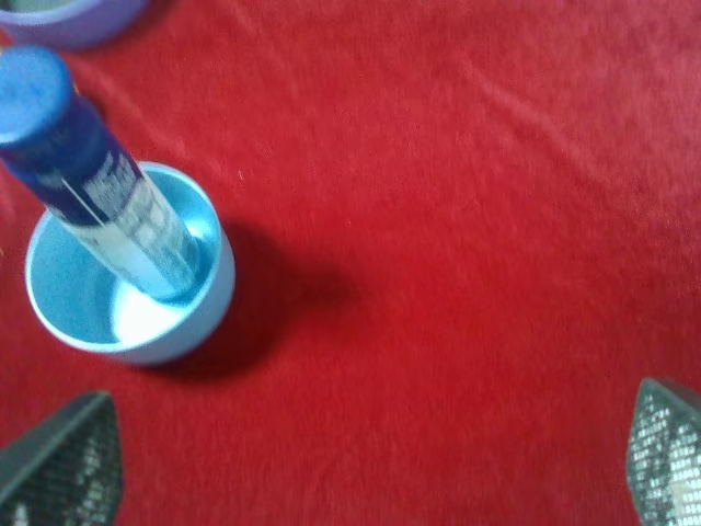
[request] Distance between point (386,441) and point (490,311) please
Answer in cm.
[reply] 9.9 centimeters.
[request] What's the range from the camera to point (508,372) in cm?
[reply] 38.3 centimeters.
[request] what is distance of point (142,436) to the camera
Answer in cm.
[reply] 39.5 centimeters.
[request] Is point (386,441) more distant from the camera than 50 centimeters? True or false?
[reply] False.
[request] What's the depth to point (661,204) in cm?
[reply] 41.2 centimeters.
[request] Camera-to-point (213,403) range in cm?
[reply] 39.7 centimeters.
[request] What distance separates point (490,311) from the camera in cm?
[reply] 39.8 centimeters.
